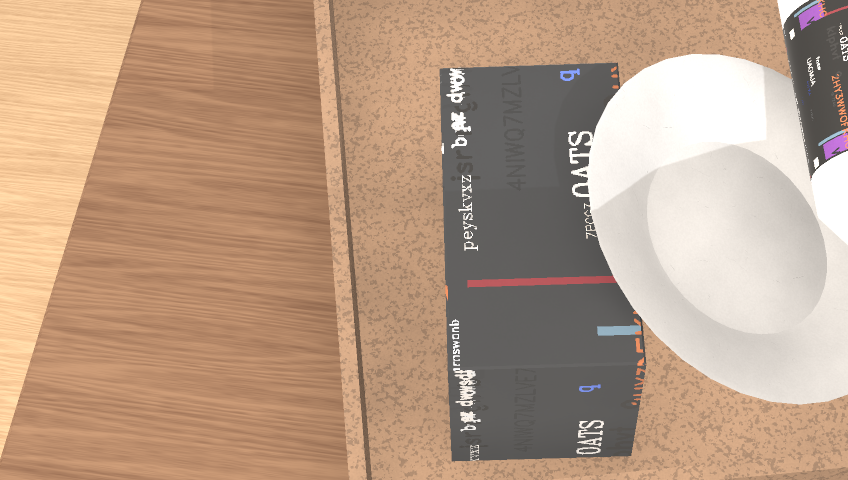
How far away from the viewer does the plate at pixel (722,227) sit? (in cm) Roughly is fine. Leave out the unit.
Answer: 65
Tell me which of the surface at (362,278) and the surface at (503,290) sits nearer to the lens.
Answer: surface at (503,290)
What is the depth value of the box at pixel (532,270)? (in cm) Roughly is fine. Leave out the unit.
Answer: 62
